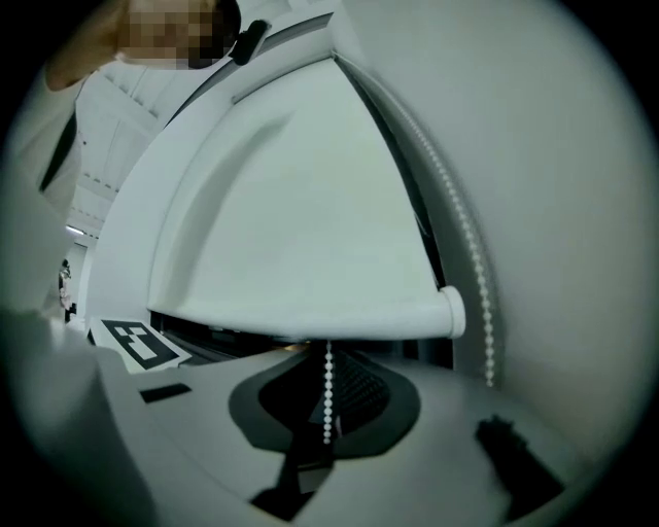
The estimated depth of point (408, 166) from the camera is 6.9 inches.
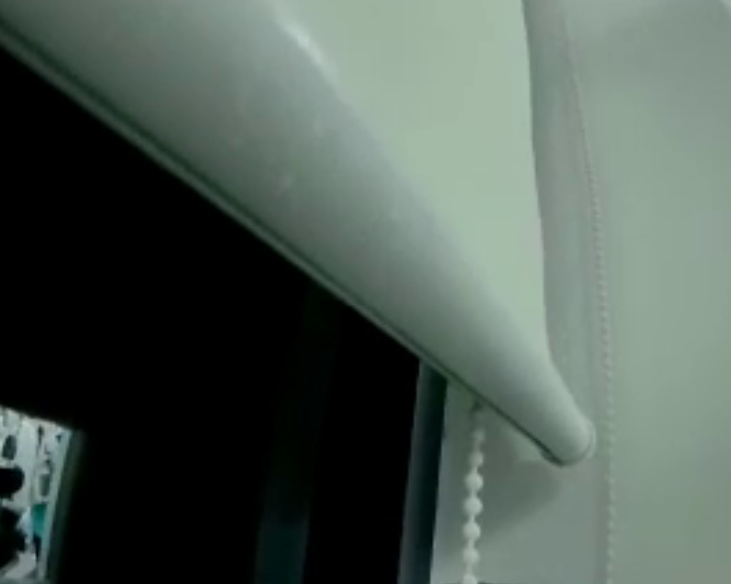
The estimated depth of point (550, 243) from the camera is 9.0 inches.
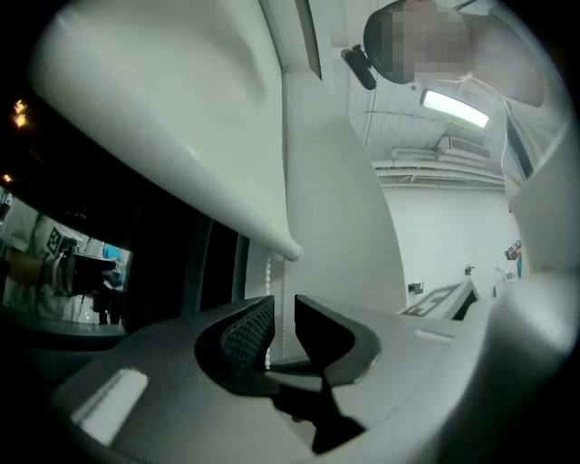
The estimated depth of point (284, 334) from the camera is 6.2 inches.
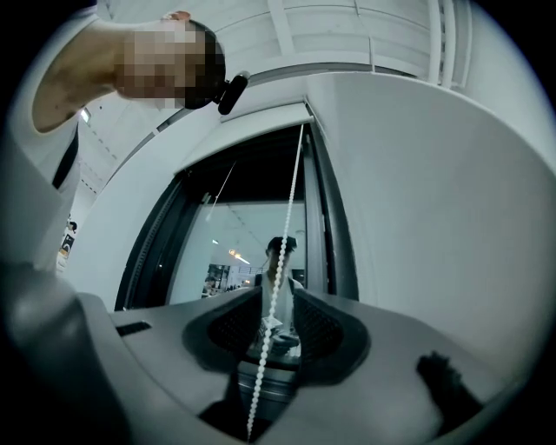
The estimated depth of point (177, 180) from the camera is 23.9 inches.
